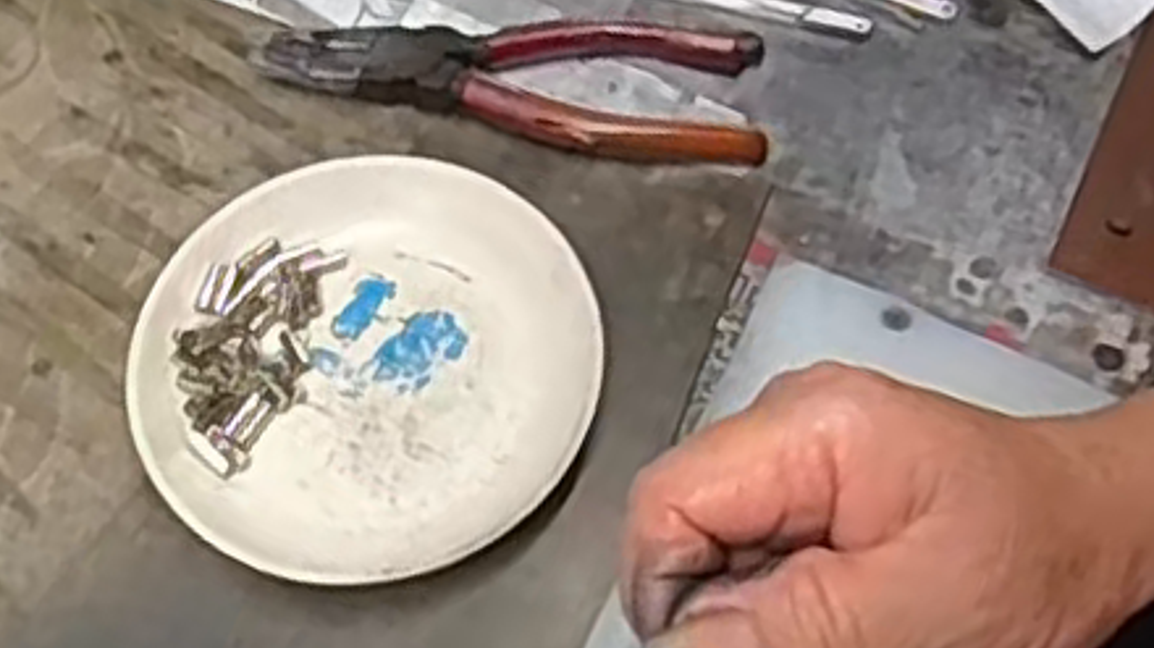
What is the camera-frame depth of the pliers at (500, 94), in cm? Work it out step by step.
Opposite edges: (270, 78), (763, 130)
True span across the view ≈ 15.2 cm
Span in the image = √((763 - 270)² + (130 - 78)²) = 496 px
Focal length ≈ 1490 px
Distance from the camera = focal length · true span / span in the image = 1490 · 15.2 / 496 = 45.7 cm
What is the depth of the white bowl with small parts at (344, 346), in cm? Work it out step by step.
Opposite edges: (123, 381), (604, 381)
True span across the view ≈ 12.6 cm
Span in the image = 604 - 123 = 481 px
Distance from the camera = focal length · true span / span in the image = 1490 · 12.6 / 481 = 39.0 cm
